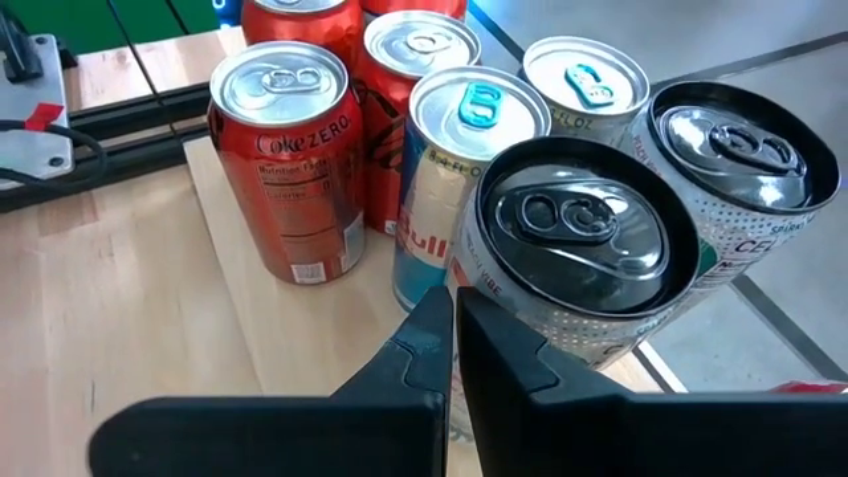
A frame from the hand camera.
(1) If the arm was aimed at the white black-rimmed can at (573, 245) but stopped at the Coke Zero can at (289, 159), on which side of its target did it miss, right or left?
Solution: left
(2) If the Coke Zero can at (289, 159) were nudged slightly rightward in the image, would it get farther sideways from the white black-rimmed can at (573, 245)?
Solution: no
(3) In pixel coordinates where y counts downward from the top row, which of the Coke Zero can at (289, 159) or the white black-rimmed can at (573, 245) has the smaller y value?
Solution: the Coke Zero can
